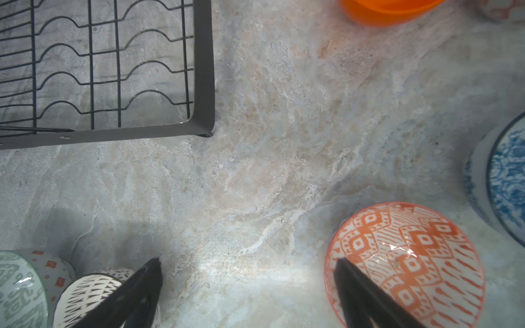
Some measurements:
Q: In this gripper-camera view, which is farther from the fingertips: the plain orange bowl located at (391,11) or the orange-and-white bowl located at (411,255)?
A: plain orange bowl
Q: To reach the orange-and-white bowl located at (411,255), does the brown-lattice bowl located at (85,295) need to go left or right, judging by the image?
A: right
Q: To bring the brown-lattice bowl located at (85,295) over to the plain orange bowl located at (391,11), does the robot need to move it down or up in the image?
A: up
